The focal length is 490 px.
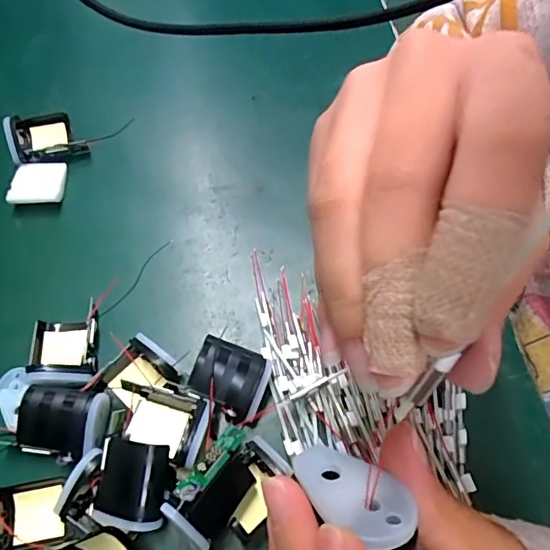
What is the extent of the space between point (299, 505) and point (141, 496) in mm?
141

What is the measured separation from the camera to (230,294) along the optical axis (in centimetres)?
31.2

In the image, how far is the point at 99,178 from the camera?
35.4 centimetres

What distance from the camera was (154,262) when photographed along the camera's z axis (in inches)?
12.71

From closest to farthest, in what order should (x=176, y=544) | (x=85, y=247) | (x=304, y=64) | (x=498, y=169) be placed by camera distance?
(x=498, y=169) → (x=176, y=544) → (x=85, y=247) → (x=304, y=64)

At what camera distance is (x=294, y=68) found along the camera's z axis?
0.41 metres

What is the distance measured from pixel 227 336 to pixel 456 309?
0.22m

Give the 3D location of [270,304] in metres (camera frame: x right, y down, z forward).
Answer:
(-0.003, 0.019, 0.305)

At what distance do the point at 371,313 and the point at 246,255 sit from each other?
0.716 ft

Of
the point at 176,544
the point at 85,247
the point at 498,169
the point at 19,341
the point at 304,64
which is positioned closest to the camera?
the point at 498,169

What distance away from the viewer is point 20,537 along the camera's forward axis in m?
0.24

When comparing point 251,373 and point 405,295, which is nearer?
point 405,295

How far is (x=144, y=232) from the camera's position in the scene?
0.33 metres

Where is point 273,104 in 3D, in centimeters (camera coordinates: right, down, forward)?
(-0.1, -13.5, 39.1)

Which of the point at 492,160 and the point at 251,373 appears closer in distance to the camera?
the point at 492,160

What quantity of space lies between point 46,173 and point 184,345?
163 millimetres

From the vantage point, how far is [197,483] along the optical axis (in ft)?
0.75

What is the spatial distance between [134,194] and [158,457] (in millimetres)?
188

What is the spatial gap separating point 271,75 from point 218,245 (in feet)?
0.55

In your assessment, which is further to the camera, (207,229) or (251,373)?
(207,229)

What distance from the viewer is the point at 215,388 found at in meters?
0.26

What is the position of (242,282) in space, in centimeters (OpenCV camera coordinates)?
(-2.1, 0.5, 31.5)

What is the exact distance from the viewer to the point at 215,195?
346mm
